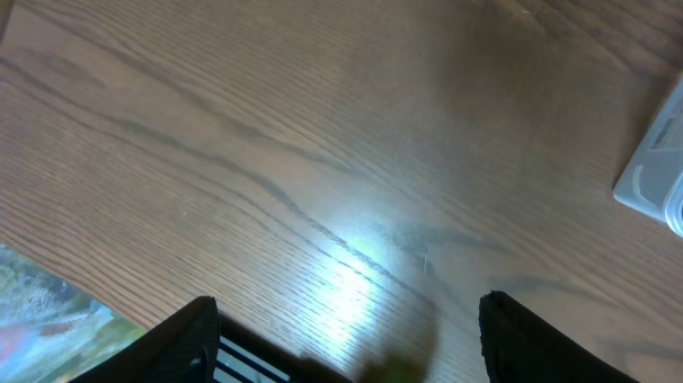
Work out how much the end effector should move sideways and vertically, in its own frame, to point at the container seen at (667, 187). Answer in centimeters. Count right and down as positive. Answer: [+19.2, +3.2]
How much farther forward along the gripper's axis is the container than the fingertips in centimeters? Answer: 13.3
